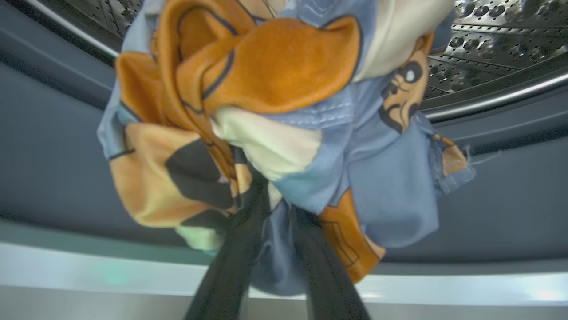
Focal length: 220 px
- Distance of the surface at (152,268) from the lens?
a) 14.5 centimeters
b) 8.4 centimeters
- a) 14.5 centimeters
- What's the camera depth reading for the surface at (145,285)?
a) 29.8 centimeters
b) 14.5 centimeters
c) 7.1 centimeters
- b) 14.5 centimeters
- Quick one: the surface at (167,260) nearer the lens than the surface at (373,290)?
a) Yes
b) No
- a) Yes
- Along the viewing direction, how far away is the surface at (174,268)?
a) 24.6 centimeters
b) 15.1 centimeters
- b) 15.1 centimeters
